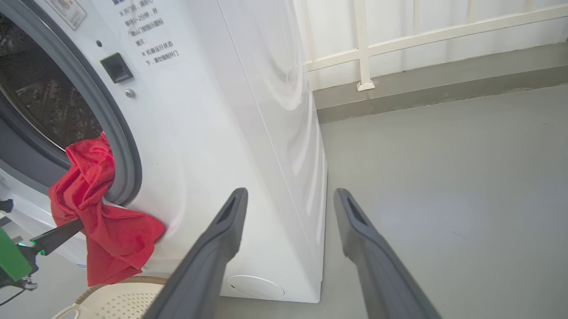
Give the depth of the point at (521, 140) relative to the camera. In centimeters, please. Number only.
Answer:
51.0
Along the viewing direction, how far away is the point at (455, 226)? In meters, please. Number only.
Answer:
0.407
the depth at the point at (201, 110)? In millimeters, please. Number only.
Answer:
158
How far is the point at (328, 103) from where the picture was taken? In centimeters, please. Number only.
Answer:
82.6
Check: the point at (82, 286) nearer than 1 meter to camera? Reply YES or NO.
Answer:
YES
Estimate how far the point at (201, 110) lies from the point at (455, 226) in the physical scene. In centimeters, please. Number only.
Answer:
49.1
